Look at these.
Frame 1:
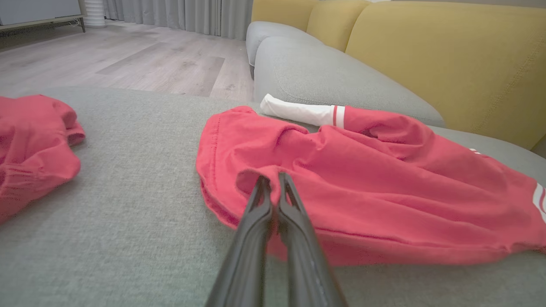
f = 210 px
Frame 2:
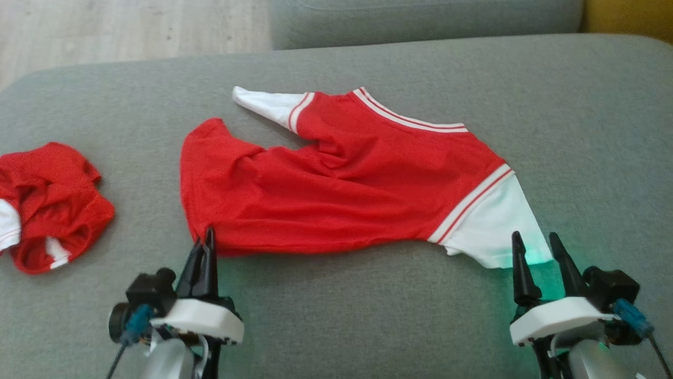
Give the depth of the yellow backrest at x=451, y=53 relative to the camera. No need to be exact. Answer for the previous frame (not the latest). 707 mm
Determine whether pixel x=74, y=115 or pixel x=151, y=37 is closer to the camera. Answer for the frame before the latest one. Pixel x=74, y=115
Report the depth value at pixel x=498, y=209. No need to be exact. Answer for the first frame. 187 mm
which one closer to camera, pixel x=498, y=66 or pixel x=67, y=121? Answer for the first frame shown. Pixel x=67, y=121
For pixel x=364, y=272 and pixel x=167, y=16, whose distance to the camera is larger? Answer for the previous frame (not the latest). Pixel x=167, y=16
